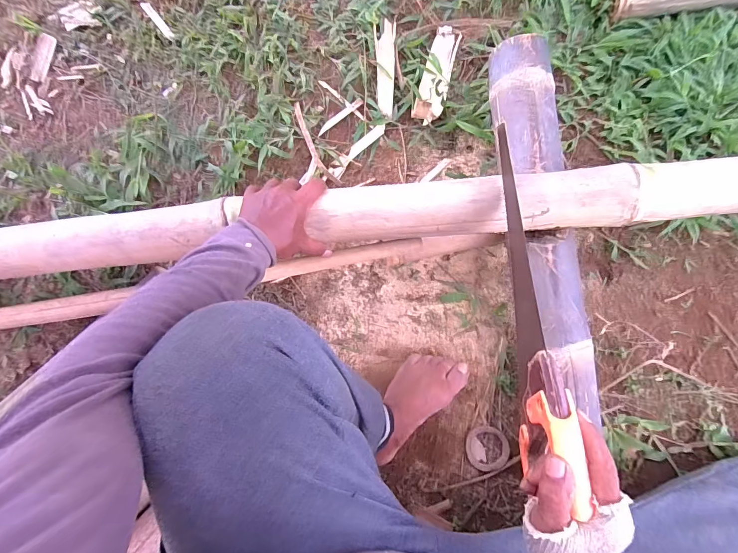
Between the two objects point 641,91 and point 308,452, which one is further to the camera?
point 641,91

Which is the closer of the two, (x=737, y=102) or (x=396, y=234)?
(x=396, y=234)

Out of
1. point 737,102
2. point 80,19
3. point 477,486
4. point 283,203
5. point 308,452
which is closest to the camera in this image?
point 308,452

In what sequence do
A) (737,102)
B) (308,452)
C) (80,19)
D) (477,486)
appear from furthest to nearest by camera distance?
(80,19) > (737,102) > (477,486) > (308,452)

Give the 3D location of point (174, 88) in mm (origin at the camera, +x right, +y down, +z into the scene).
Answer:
(-398, -385, 739)

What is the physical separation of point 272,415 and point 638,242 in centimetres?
73.0

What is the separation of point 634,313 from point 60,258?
3.078 ft

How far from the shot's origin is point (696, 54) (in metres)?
0.701

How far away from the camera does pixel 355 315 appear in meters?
0.654

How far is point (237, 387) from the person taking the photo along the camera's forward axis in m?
0.237

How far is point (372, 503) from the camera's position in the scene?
331 mm

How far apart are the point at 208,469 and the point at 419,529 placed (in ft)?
0.843

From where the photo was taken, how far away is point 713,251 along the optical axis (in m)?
0.664

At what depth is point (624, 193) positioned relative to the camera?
0.469 meters

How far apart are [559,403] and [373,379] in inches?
13.68

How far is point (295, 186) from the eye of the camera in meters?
0.492

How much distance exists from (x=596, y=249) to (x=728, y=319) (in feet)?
0.823

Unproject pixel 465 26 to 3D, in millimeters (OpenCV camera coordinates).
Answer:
(204, -528, 763)

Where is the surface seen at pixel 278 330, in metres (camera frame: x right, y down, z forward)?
(-0.071, 0.042, 0.284)

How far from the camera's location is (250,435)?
24.3 centimetres

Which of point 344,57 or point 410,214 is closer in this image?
point 410,214

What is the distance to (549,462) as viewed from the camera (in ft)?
1.037

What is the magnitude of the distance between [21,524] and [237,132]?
0.669 meters
